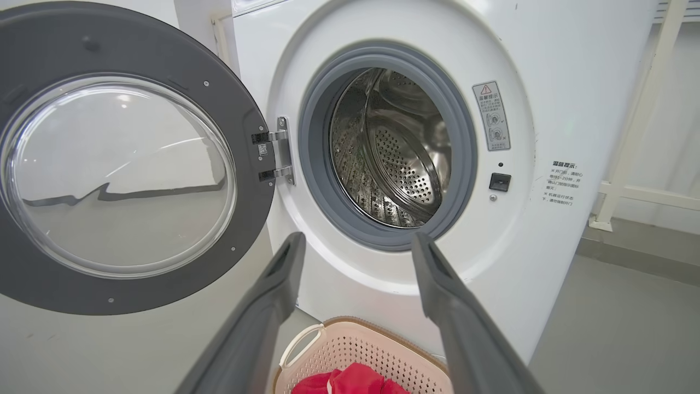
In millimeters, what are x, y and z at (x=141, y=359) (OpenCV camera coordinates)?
(-472, 382, 597)

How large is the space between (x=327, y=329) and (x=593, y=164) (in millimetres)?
487

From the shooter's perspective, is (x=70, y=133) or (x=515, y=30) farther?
(x=70, y=133)

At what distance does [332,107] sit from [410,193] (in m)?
0.36

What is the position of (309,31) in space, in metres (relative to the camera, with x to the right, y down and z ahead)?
(-0.057, -0.257, 0.416)

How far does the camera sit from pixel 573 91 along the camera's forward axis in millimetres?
248

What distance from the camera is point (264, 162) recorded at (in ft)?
1.69

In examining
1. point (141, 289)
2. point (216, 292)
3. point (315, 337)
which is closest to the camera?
point (141, 289)

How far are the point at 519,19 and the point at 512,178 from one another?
170 millimetres

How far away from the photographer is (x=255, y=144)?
494mm

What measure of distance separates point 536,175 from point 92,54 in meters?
0.55

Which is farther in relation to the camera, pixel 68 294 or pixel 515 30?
pixel 68 294

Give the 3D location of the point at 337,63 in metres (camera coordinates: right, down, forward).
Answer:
(-0.014, -0.201, 0.408)

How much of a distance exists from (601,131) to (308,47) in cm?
39.9

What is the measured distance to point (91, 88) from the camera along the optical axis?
0.33m

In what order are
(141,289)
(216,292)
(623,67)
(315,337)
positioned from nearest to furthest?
1. (623,67)
2. (141,289)
3. (315,337)
4. (216,292)

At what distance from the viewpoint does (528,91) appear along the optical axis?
0.884 feet

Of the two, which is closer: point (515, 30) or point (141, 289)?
point (515, 30)

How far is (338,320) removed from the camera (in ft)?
1.75

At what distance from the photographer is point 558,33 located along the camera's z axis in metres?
0.24

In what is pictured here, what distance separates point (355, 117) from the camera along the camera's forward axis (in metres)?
0.68

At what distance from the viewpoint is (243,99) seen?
0.46 metres

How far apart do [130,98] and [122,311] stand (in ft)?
1.08
